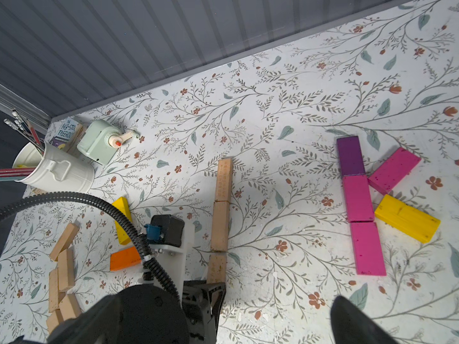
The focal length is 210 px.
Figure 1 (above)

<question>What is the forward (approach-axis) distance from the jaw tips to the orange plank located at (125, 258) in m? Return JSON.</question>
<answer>{"estimate_m": 0.23}</answer>
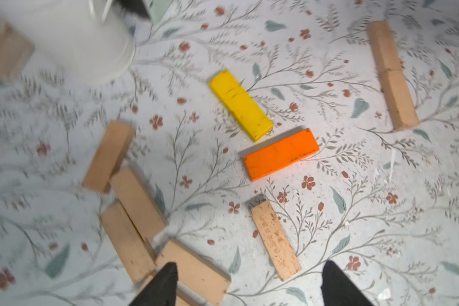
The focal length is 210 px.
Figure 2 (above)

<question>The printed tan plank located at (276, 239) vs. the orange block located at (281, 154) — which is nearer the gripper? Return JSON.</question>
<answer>{"estimate": "printed tan plank"}</answer>
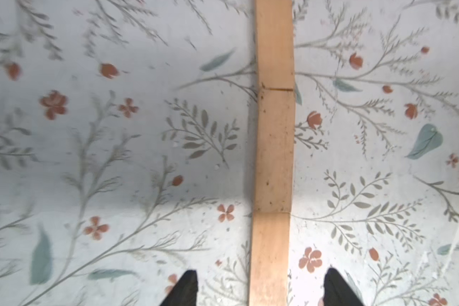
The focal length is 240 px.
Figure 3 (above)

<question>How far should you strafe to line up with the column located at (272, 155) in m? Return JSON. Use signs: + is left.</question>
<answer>{"left_m": -0.01}</answer>
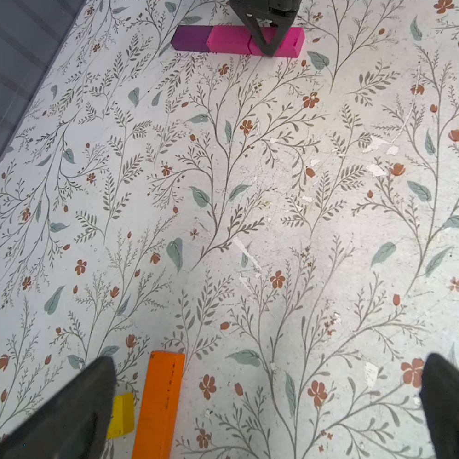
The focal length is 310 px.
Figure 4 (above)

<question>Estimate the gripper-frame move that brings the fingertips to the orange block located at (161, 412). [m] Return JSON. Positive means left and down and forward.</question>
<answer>{"left_m": 0.09, "down_m": 0.18, "forward_m": 0.09}</answer>
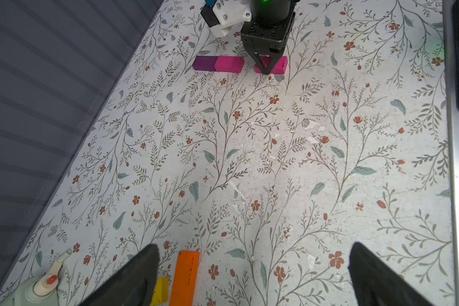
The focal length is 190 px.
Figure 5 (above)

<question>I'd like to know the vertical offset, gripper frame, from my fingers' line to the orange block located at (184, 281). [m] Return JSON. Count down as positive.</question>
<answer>{"down_m": 0.19}</answer>
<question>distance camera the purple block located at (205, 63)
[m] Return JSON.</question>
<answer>{"estimate_m": 0.43}</answer>
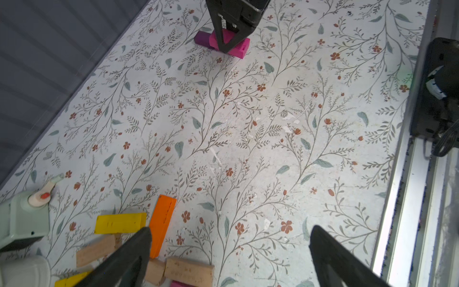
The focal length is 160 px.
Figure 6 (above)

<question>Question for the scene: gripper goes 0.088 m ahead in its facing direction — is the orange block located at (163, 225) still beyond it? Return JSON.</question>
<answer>{"estimate": true}</answer>
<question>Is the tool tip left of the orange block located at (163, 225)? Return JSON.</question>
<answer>{"estimate": false}</answer>
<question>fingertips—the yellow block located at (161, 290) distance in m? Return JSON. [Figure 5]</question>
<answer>{"estimate_m": 0.27}</answer>
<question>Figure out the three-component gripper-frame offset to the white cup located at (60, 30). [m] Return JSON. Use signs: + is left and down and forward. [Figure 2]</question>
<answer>{"left_m": 0.17, "down_m": -0.10, "forward_m": 0.15}</answer>
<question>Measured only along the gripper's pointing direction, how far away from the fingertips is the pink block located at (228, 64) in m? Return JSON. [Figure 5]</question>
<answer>{"estimate_m": 0.36}</answer>
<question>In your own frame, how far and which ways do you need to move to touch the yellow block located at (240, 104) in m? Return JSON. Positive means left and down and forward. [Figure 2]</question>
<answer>{"left_m": 0.01, "down_m": -0.03, "forward_m": 0.18}</answer>
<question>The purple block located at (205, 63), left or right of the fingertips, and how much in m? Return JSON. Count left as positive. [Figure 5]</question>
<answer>{"left_m": 0.10}</answer>
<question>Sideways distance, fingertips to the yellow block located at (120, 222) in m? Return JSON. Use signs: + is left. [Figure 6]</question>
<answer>{"left_m": 0.19}</answer>
